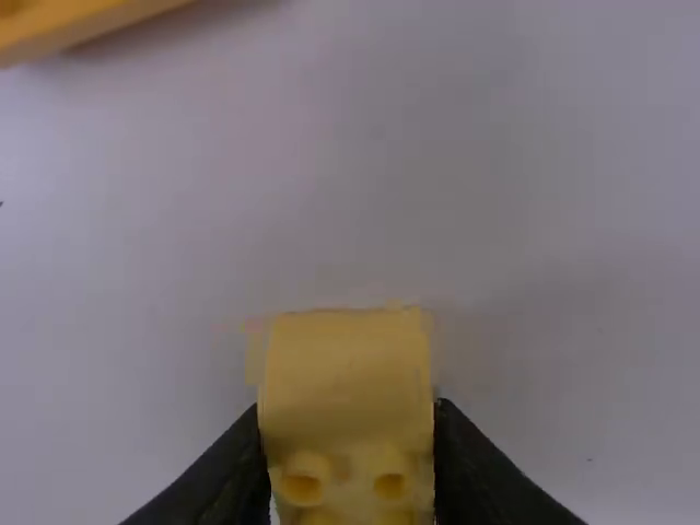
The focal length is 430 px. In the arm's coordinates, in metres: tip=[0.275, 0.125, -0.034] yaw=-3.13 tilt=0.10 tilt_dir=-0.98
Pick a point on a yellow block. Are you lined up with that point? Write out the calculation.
Yellow block: pixel (348, 377)
Spot straight below the gripper: (354, 424)
Offset right in the image ≈ 0.000 m
Offset up in the image ≈ 0.022 m
Image right, in the arm's axes = (cos(yaw), sin(yaw)) = (cos(-3.13), sin(-3.13)) = (-1.000, -0.012)
Image up, in the arm's axes = (-sin(yaw), cos(yaw)) = (0.012, -1.000)
Move = offset right * image right + offset up * image up = 0.000 * (-1.000, -0.012) + 0.022 * (0.012, -1.000) = (0.000, -0.022) m
New position = tip + move = (0.275, 0.125) + (0.000, -0.022) = (0.275, 0.103) m
Distance to move = sqrt(0.000^2 + (-0.022)^2) = 0.022 m
Lined up (within 0.02 m)? 0.022 >= 0.02, so no
